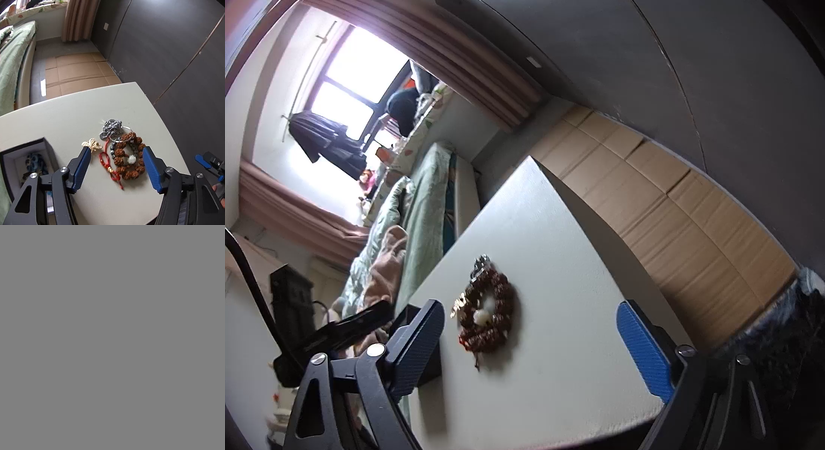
Question: From the camera, how far is the dark wardrobe wall at (x=185, y=59)?
Answer: 44.1 cm

Question: how far the dark wardrobe wall at (x=185, y=59) from the white table at (x=62, y=120)
Answer: 63.7 cm

Question: am i right that the white table at (x=62, y=120) is further from camera than pixel (x=103, y=57)
True or false?
Answer: False

Question: From this vantage point, how far off is pixel (x=112, y=187)?
Answer: 17.6 cm

